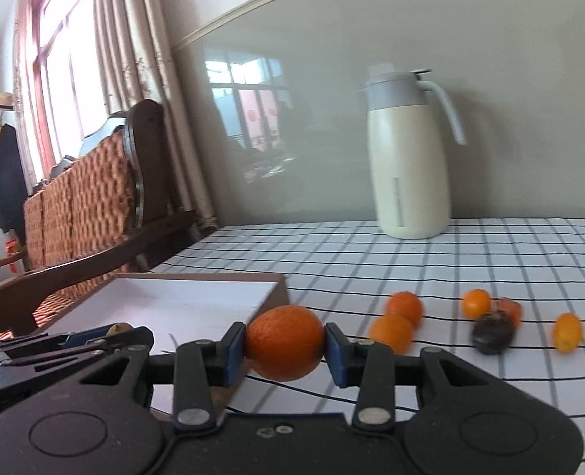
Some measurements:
From the lens, point (126, 183) is about 704 millimetres away.
In this image, the depth of point (220, 79) is roughly 696 millimetres.
Point (157, 208) lies at roughly 745 millimetres from the camera.
In camera coordinates, point (537, 337) has a depth of 204 millimetres.
A string stretched from point (126, 183) to point (492, 364) would measure 818 millimetres.
The range from the camera to point (138, 44) is 684 millimetres.
The straight-line distance between point (220, 79) and point (138, 44) is 310 millimetres.
